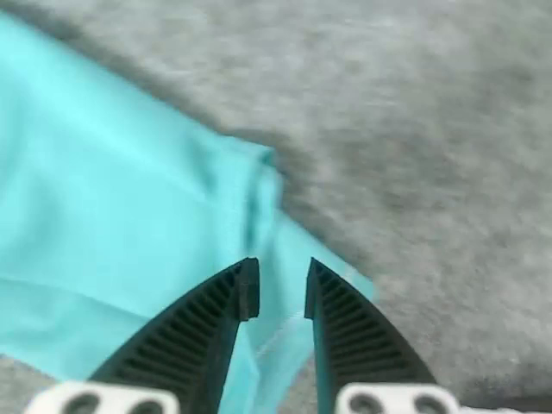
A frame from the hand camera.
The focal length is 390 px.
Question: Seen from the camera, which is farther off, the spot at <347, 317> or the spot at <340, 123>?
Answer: the spot at <340, 123>

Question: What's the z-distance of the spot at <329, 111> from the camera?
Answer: 158 millimetres

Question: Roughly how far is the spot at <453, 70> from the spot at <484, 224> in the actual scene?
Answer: 69 millimetres

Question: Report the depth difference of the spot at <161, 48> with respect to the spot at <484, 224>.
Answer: -26 millimetres

